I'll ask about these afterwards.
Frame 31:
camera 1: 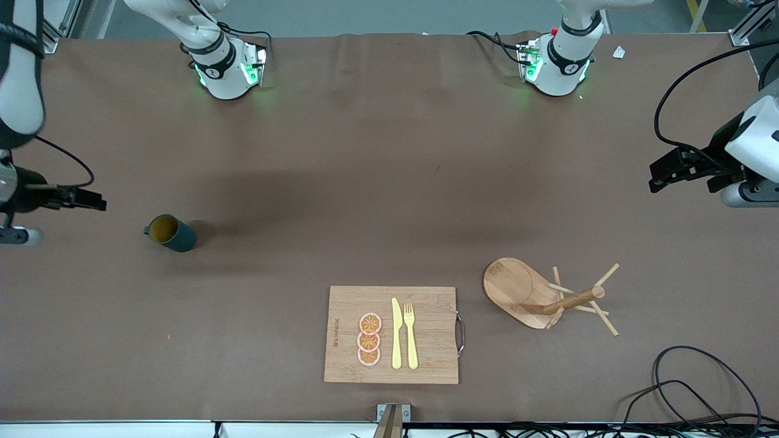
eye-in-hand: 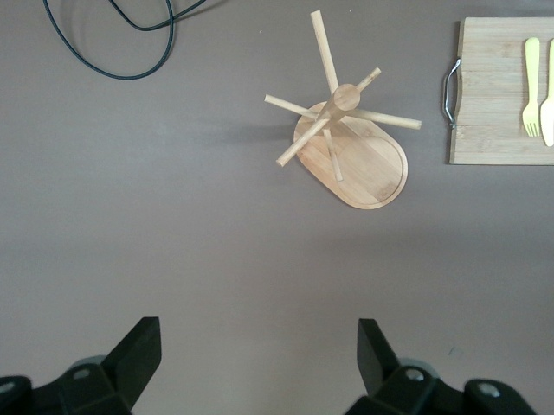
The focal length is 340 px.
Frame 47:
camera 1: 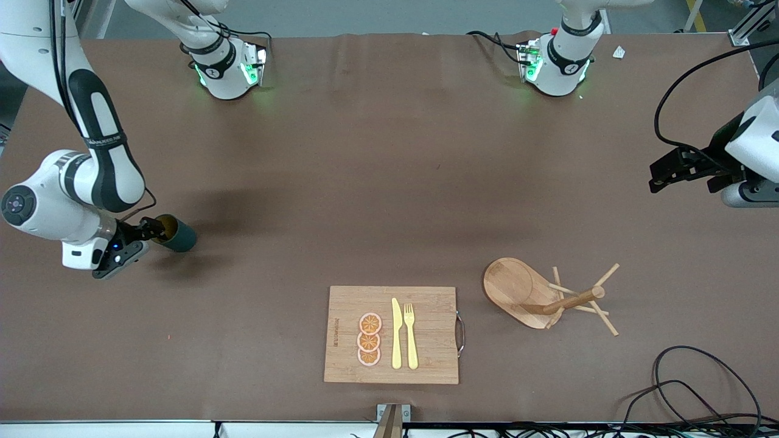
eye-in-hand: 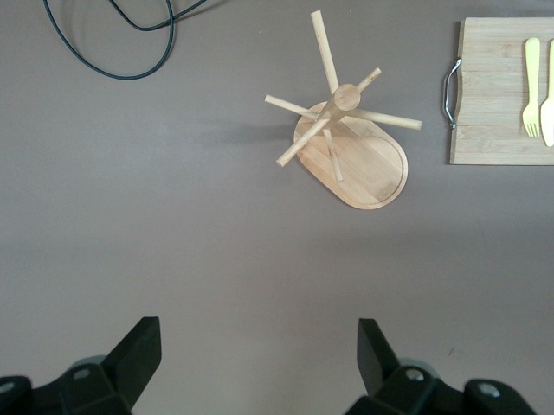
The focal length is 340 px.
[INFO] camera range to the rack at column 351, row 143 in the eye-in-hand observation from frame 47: 58.3 cm
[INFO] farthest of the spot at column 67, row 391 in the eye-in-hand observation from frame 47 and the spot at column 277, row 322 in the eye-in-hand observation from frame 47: The spot at column 277, row 322 in the eye-in-hand observation from frame 47
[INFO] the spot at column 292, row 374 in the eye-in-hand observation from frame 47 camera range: 65.6 cm
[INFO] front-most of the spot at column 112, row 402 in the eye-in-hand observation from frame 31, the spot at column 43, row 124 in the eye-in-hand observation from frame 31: The spot at column 112, row 402 in the eye-in-hand observation from frame 31
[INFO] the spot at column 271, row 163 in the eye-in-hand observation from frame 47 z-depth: 60.0 cm
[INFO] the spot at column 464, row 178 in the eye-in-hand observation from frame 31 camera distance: 59.8 cm
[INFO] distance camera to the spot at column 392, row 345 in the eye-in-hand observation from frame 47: 64.3 cm
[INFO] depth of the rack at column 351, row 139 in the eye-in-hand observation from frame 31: 58.2 cm
